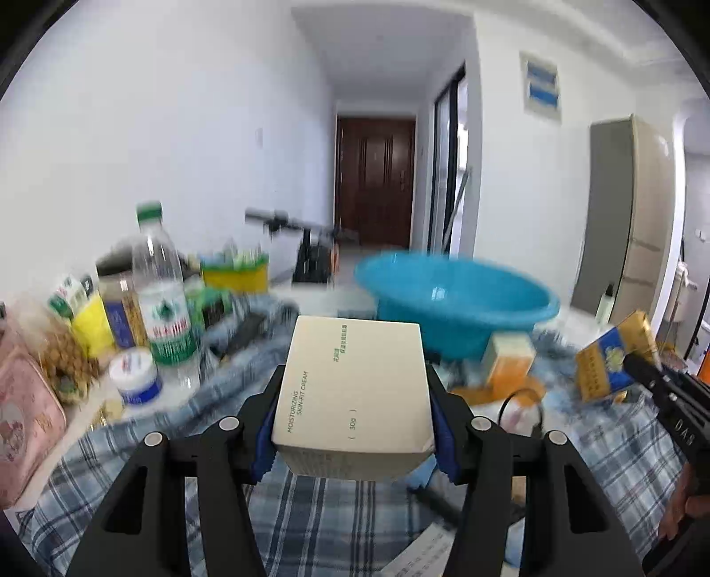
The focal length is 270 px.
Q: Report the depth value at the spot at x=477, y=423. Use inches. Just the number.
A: 2.9
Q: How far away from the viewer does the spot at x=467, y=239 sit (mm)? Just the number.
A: 1711
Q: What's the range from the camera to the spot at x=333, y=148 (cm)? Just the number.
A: 350.2
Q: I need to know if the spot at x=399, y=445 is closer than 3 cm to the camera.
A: Nope.
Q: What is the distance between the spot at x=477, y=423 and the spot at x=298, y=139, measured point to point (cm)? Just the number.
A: 229.6
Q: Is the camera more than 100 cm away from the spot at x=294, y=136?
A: Yep.
